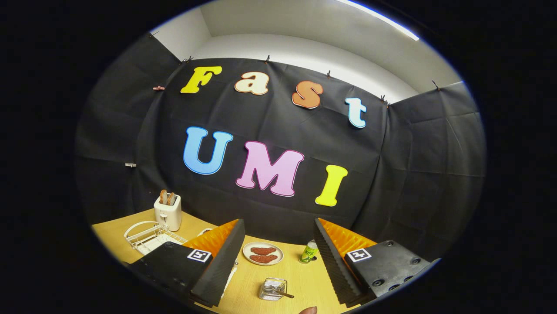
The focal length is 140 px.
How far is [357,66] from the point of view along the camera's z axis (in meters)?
0.969

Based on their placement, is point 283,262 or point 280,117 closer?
point 283,262

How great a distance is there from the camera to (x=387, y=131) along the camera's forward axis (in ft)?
2.975

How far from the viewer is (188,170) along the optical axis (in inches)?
30.16

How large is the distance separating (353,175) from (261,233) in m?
0.752

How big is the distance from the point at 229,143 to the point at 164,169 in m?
0.554

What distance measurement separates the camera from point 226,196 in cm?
78.9

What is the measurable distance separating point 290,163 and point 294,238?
576mm

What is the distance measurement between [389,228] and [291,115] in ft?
3.587

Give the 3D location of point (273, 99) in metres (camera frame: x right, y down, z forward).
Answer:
(-0.052, -0.462, 0.834)

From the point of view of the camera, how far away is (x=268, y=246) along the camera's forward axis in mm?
629

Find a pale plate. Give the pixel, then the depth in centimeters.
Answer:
[263,254], 54.8 centimeters

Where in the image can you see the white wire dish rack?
[145, 235]

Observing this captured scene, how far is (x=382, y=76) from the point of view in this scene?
0.990 m

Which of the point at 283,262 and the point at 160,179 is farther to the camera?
the point at 160,179

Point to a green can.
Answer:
[309,251]

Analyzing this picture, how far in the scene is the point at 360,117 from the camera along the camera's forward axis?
2.946 ft

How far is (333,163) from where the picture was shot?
34.19 inches

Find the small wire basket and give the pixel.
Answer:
(273,289)

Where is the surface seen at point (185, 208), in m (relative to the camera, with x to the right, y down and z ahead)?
(-0.661, 0.360, 0.761)

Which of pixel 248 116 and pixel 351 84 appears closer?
pixel 248 116

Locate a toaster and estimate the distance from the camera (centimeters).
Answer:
[168, 211], 45.7 centimeters

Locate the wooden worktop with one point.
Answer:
(300,283)
